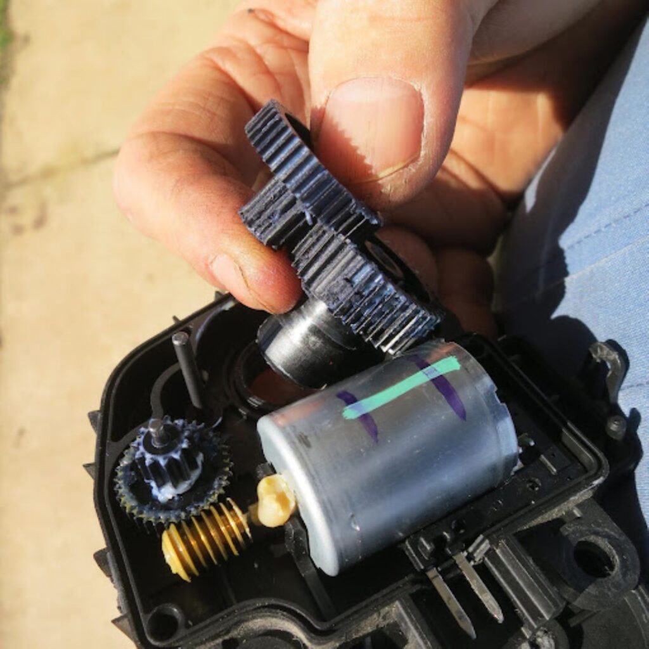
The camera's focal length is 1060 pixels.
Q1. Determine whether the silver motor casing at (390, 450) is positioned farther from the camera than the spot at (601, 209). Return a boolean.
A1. false

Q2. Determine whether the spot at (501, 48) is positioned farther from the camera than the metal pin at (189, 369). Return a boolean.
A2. true

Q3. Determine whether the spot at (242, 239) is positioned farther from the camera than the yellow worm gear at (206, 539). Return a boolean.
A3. true

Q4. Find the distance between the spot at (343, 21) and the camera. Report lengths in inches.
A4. 6.6 inches

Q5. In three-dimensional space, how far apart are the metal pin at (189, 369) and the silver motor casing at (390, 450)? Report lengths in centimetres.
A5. 4.3 centimetres

